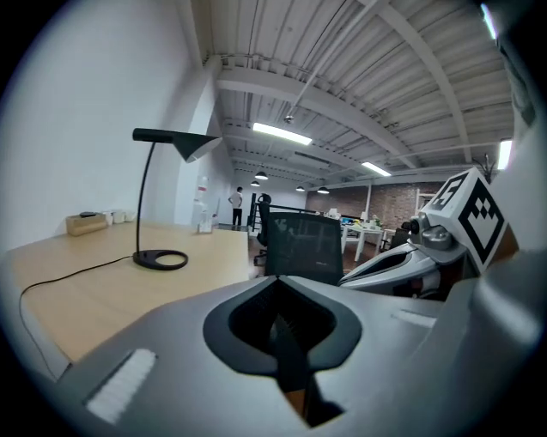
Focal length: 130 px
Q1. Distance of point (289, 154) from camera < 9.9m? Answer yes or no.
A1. yes

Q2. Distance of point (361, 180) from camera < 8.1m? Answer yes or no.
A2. yes

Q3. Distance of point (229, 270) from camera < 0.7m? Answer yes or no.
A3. yes

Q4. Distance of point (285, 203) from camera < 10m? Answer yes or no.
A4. yes

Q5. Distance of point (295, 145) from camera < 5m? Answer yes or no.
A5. yes

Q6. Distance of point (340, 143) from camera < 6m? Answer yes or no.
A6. yes

